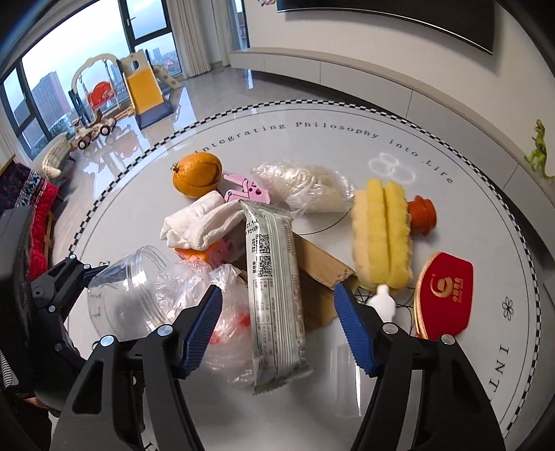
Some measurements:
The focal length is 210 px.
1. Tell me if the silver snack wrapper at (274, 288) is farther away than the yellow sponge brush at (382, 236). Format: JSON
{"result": false}
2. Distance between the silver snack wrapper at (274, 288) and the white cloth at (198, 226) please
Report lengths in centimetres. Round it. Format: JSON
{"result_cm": 7}
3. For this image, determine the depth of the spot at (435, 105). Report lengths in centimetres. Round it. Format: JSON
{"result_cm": 66}
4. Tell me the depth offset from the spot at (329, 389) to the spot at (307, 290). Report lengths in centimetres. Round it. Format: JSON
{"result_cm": 5}
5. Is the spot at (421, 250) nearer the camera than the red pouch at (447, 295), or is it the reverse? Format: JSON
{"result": "red pouch at (447, 295)"}
